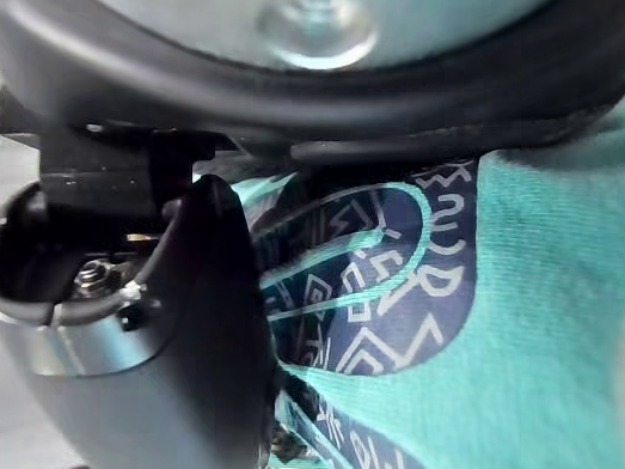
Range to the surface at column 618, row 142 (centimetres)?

Approximately 6.5 cm

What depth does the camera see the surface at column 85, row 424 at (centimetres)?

Approximately 6.1 cm

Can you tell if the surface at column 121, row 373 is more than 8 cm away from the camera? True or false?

False

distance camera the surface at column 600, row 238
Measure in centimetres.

Approximately 5.8 cm

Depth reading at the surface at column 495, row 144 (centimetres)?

Approximately 6.6 cm

